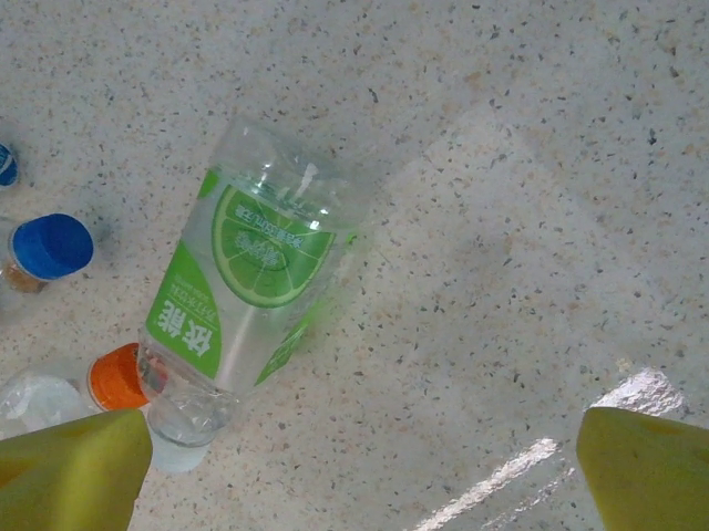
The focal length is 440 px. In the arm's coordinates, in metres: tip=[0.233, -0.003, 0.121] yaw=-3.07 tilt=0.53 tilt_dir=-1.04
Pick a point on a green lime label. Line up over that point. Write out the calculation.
Green lime label: at (249, 293)
Going straight down, the gripper lands at: (423, 347)
Gap right in the picture ≈ -0.055 m
Gap up in the picture ≈ 0.028 m
Picture right, in the arm's axes = (cos(yaw), sin(yaw)) = (cos(-3.07), sin(-3.07)) = (-0.997, -0.072)
Picture up, in the arm's axes = (-sin(yaw), cos(yaw)) = (0.072, -0.997)
Move = gap right * picture right + gap up * picture up = -0.055 * (-0.997, -0.072) + 0.028 * (0.072, -0.997) = (0.057, -0.024) m
Goal = tip + move = (0.233, -0.003) + (0.057, -0.024) = (0.290, -0.027) m
Length of the move = sqrt(0.057^2 + (-0.024)^2) = 0.062 m
Lined up before moving (within 0.02 m)? 0.062 >= 0.02, so no
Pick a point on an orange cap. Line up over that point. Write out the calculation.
Orange cap: at (116, 376)
Going straight down, the gripper lands at: (423, 347)
Gap right in the picture ≈ -0.133 m
Gap up in the picture ≈ -0.011 m
Picture right, in the arm's axes = (cos(yaw), sin(yaw)) = (cos(-3.07), sin(-3.07)) = (-0.997, -0.072)
Picture up, in the arm's axes = (-sin(yaw), cos(yaw)) = (0.072, -0.997)
Move = gap right * picture right + gap up * picture up = -0.133 * (-0.997, -0.072) + (-0.011) * (0.072, -0.997) = (0.132, 0.021) m
Goal = tip + move = (0.233, -0.003) + (0.132, 0.021) = (0.365, 0.018) m
Length of the move = sqrt(0.132^2 + 0.021^2) = 0.134 m
Lined up before moving (within 0.02 m)? 0.134 >= 0.02, so no
